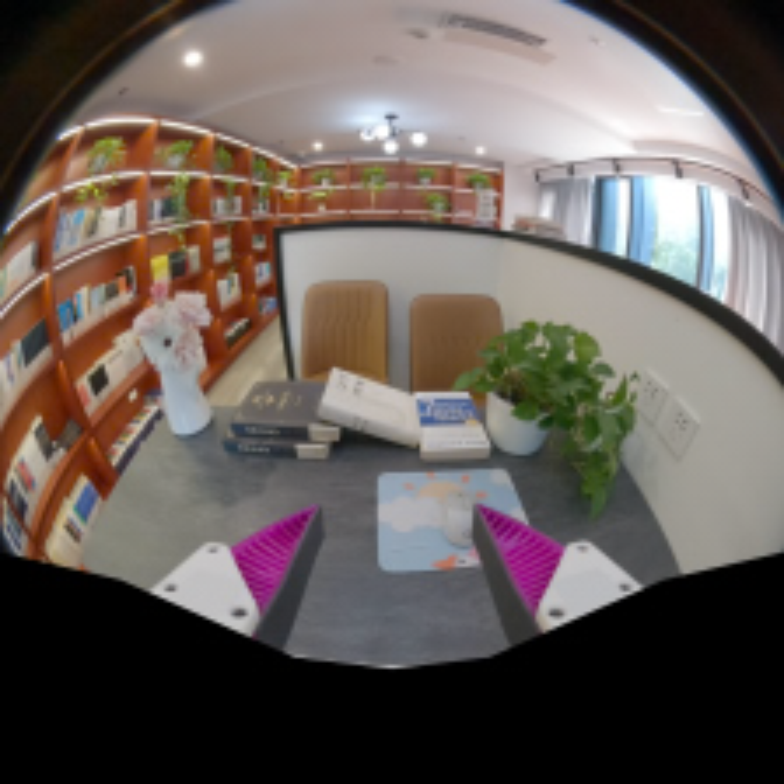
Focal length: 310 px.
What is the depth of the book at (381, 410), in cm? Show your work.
Actual size: about 19.6 cm
Edges: (327, 392), (417, 422)
Size in the image = sqrt((417 - 327)^2 + (422 - 392)^2) = 95 px
Distance = focal length * actual size / size in the image = 310 * 19.6 / 95 = 64.0 cm
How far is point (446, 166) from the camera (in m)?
3.63
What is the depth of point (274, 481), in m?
0.53
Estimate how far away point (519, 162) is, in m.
3.19
